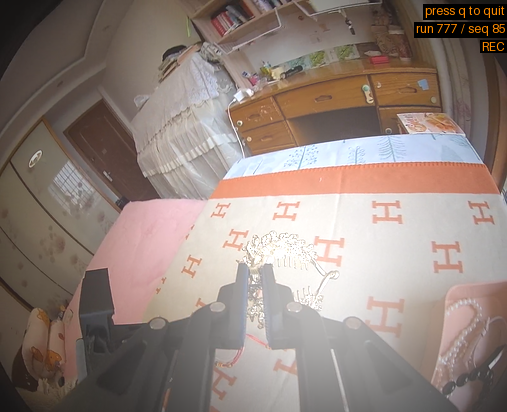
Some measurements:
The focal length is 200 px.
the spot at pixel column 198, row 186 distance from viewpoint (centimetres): 163.9
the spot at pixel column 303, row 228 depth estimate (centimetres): 29.7
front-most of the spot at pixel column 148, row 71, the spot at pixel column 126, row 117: spot at pixel column 148, row 71
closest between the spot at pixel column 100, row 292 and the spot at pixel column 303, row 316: spot at pixel column 303, row 316
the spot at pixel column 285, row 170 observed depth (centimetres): 43.2
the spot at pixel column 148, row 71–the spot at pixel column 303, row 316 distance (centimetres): 236.0
